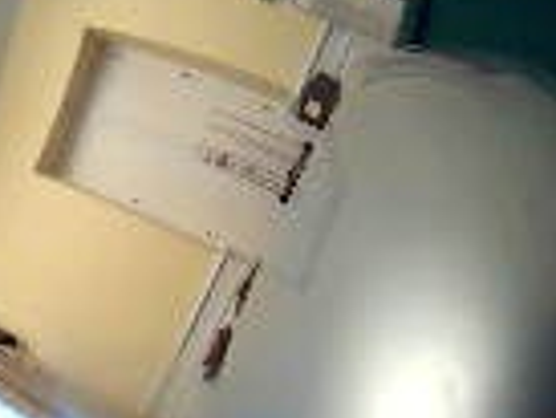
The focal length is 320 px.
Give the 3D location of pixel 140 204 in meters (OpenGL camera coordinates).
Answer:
(-1.198, 0.067, -2.626)

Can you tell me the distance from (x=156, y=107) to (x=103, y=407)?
8.559ft

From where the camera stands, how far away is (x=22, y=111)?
7.391 ft

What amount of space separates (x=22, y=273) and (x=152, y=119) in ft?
5.93

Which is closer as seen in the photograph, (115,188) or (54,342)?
(54,342)

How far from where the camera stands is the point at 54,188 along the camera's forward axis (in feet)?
7.43

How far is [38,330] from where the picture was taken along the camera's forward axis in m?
1.87

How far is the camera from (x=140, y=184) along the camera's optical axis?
2.64 meters

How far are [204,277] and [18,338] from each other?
168.1cm

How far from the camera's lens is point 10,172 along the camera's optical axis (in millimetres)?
2173

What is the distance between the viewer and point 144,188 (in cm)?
264.3

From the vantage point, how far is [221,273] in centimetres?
253.5

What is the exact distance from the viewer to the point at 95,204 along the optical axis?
2.33m

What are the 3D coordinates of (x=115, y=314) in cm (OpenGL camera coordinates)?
(-123.6, -81.4, -212.5)

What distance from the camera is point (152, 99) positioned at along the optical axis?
2.69 metres

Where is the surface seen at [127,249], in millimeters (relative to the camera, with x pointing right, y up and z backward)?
(-1184, -303, -2312)

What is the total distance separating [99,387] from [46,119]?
7.954 ft

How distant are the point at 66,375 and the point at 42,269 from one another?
3.052 feet

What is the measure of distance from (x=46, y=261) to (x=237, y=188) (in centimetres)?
176.7
